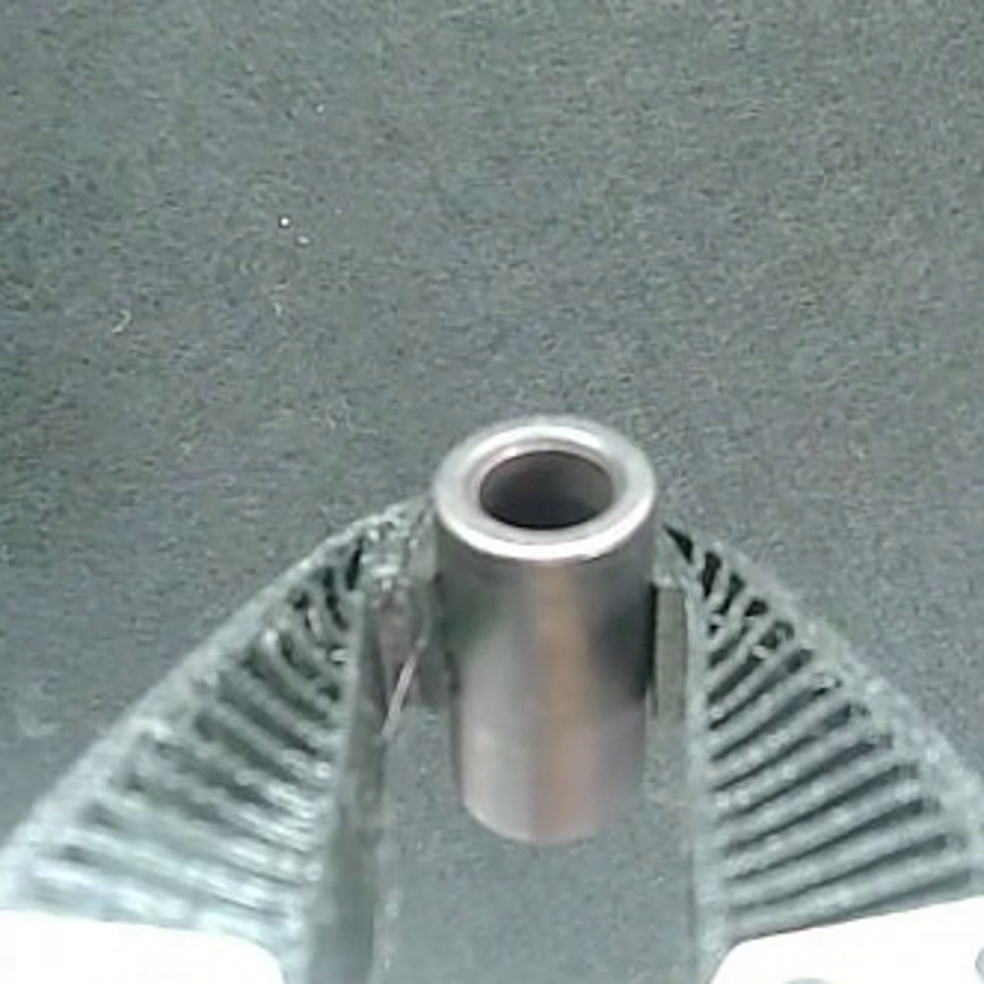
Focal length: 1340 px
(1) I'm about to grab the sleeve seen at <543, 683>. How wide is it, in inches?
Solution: 0.8
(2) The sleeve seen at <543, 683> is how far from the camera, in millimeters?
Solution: 119
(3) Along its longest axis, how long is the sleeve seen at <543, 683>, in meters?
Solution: 0.041
